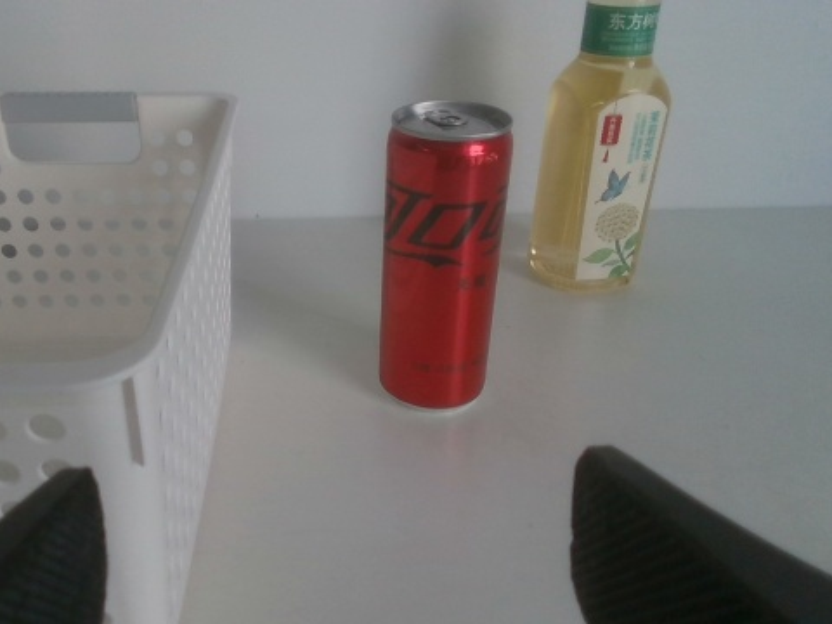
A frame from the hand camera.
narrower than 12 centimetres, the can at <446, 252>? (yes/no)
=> Yes.
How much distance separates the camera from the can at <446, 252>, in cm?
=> 34.9
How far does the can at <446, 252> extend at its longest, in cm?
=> 15.0
